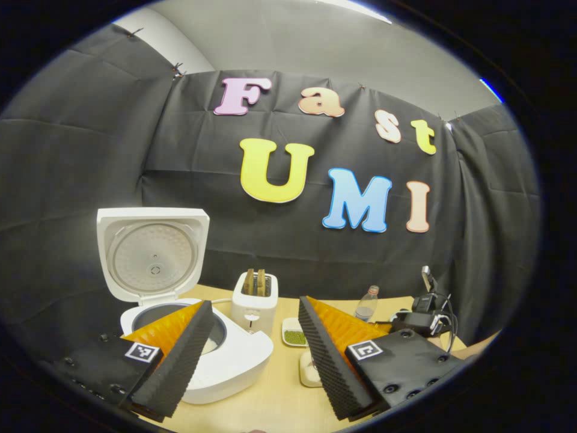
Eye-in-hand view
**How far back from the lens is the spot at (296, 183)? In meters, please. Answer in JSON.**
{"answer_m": 0.920}

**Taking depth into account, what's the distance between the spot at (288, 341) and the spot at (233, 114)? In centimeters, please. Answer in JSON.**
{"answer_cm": 119.4}

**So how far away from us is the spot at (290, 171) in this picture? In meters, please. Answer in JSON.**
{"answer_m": 0.915}

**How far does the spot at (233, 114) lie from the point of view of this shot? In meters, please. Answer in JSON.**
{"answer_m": 0.877}

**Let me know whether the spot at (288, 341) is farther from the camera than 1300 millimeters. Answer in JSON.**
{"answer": false}

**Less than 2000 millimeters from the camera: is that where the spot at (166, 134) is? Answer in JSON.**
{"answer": true}

